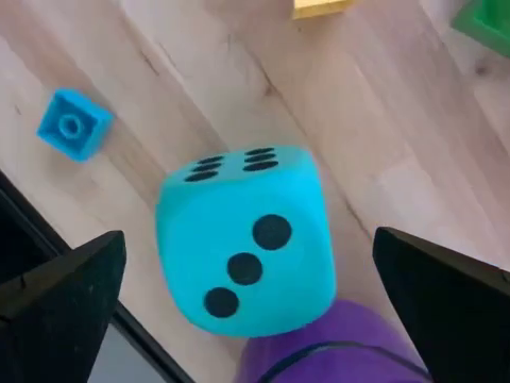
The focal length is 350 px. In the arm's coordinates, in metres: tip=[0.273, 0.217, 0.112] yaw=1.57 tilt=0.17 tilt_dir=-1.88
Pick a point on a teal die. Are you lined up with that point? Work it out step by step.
Teal die: pixel (243, 214)
Going straight down, the gripper lands at: (265, 205)
Error right in the image ≈ -0.009 m
Error up in the image ≈ -0.004 m
Image right, in the arm's axes = (cos(yaw), sin(yaw)) = (cos(1.57), sin(1.57)) = (0.001, 1.000)
Image up, in the arm's axes = (-sin(yaw), cos(yaw)) = (-1.000, 0.001)
Move = error right × image right + error up × image up = -0.009 × (0.001, 1.000) + (-0.004) × (-1.000, 0.001) = (0.004, -0.009) m
New position = tip + move = (0.273, 0.217) + (0.004, -0.009) = (0.277, 0.208) m
Distance to move = √(0.004² + (-0.009)²) = 0.010 m
Lined up (within 0.02 m)? 0.010 < 0.02, so yes
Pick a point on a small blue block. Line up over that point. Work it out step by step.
Small blue block: pixel (72, 122)
Going straight down, the gripper lands at: (265, 205)
Error right in the image ≈ -0.121 m
Error up in the image ≈ 0.026 m
Image right, in the arm's axes = (cos(yaw), sin(yaw)) = (cos(1.57), sin(1.57)) = (0.001, 1.000)
Image up, in the arm's axes = (-sin(yaw), cos(yaw)) = (-1.000, 0.001)
Move = error right × image right + error up × image up = -0.121 × (0.001, 1.000) + 0.026 × (-1.000, 0.001) = (-0.026, -0.121) m
New position = tip + move = (0.273, 0.217) + (-0.026, -0.121) = (0.247, 0.096) m
Distance to move = √((-0.026)² + (-0.121)²) = 0.124 m
Already lined up (within 0.02 m)? 0.124 ≥ 0.02, so no
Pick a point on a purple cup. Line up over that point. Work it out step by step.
Purple cup: pixel (312, 346)
Going straight down, the gripper lands at: (265, 205)
Error right in the image ≈ 0.025 m
Error up in the image ≈ -0.065 m
Image right, in the arm's axes = (cos(yaw), sin(yaw)) = (cos(1.57), sin(1.57)) = (0.001, 1.000)
Image up, in the arm's axes = (-sin(yaw), cos(yaw)) = (-1.000, 0.001)
Move = error right × image right + error up × image up = 0.025 × (0.001, 1.000) + (-0.065) × (-1.000, 0.001) = (0.065, 0.025) m
New position = tip + move = (0.273, 0.217) + (0.065, 0.025) = (0.338, 0.242) m
Distance to move = √(0.065² + 0.025²) = 0.070 m
Already lined up (within 0.02 m)? 0.070 ≥ 0.02, so no
